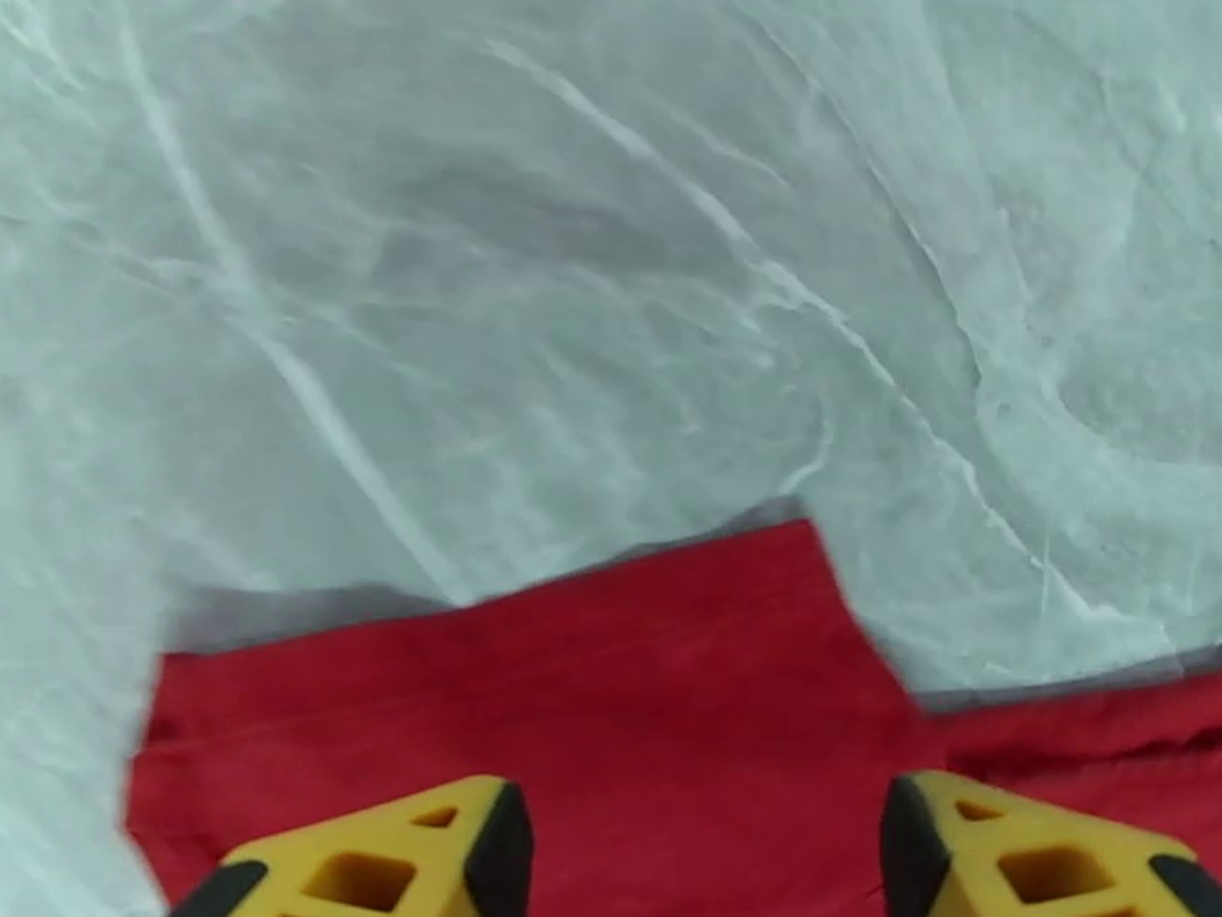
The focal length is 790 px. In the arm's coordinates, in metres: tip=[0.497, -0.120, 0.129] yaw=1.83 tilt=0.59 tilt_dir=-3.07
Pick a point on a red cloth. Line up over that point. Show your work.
Red cloth: at (700, 728)
Where the gripper would land: (661, 646)
Offset right in the image: about 0.010 m
Offset up in the image: about -0.024 m
Image right, in the arm's axes = (cos(yaw), sin(yaw)) = (cos(1.83), sin(1.83)) = (-0.256, 0.967)
Image up, in the arm's axes = (-sin(yaw), cos(yaw)) = (-0.967, -0.256)
Move = offset right * image right + offset up * image up = 0.010 * (-0.256, 0.967) + (-0.024) * (-0.967, -0.256) = (0.021, 0.016) m
Goal = tip + move = (0.497, -0.120) + (0.021, 0.016) = (0.518, -0.104) m
Distance to move = sqrt(0.021^2 + 0.016^2) = 0.026 m
Lined up to begin with (within 0.02 m)? 0.026 >= 0.02, so no
